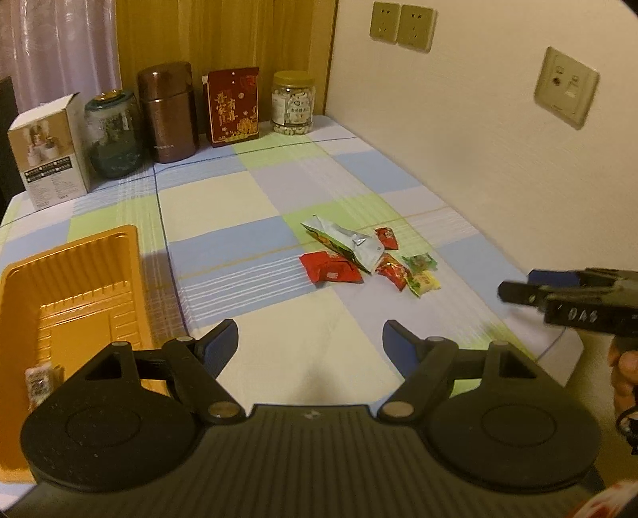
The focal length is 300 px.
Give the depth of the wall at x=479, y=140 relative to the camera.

405 mm from the camera.

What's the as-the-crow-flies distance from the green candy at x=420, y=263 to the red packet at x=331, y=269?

That's roughly 121 mm.

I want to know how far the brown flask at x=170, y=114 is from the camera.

About 479 mm.

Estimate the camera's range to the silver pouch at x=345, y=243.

The camera is 377 mm from the silver pouch at x=345, y=243.

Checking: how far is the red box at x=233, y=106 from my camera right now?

Close to 540 mm.

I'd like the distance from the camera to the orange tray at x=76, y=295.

The depth is 298 mm.

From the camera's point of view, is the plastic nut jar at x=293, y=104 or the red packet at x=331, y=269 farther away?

The plastic nut jar is further.

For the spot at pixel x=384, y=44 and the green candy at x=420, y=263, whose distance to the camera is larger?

the spot at pixel x=384, y=44

